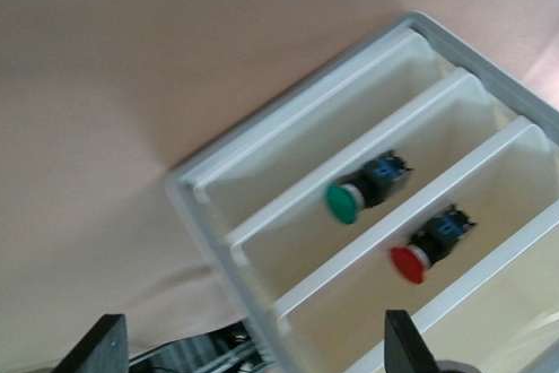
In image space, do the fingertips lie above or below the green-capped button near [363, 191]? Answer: Below
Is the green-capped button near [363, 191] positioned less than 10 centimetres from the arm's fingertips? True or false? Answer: False
